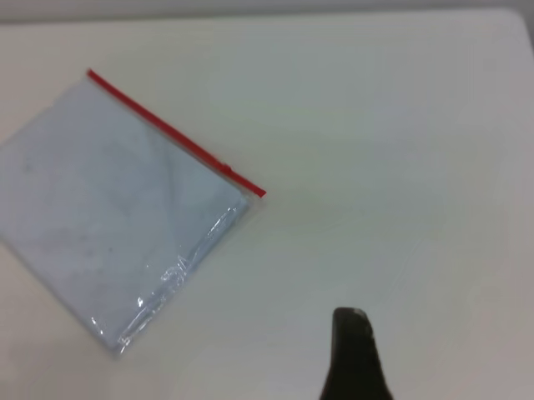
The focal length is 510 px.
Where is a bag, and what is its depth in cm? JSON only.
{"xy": [117, 217], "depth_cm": 57.6}
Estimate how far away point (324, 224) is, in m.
0.553
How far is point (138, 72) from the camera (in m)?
0.672
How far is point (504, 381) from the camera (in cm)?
47.0
